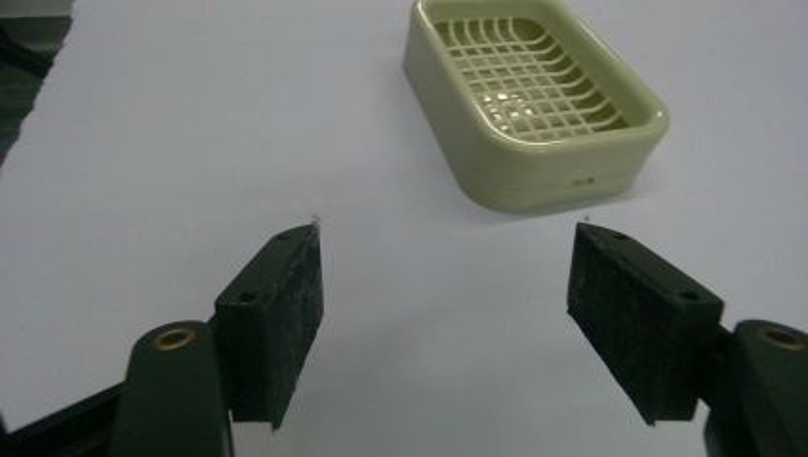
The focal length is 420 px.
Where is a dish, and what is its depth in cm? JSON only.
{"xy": [532, 94], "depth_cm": 19.7}
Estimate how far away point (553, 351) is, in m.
0.14
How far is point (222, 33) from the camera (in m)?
0.23
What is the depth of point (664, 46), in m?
0.26
